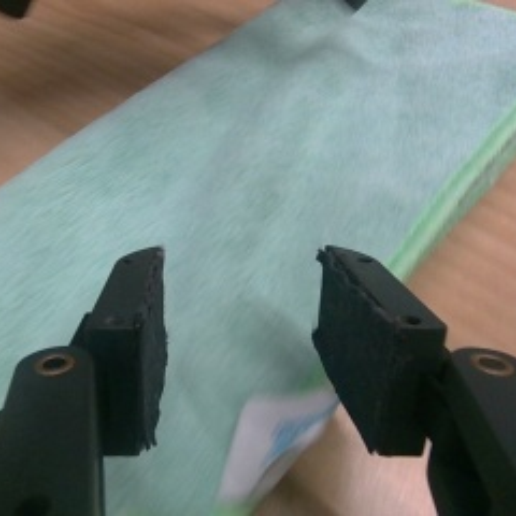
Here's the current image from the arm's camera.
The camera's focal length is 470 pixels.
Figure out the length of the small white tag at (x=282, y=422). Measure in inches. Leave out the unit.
1.2
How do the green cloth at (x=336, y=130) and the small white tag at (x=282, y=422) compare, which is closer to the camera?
small white tag
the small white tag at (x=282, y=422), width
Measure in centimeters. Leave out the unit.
1.6
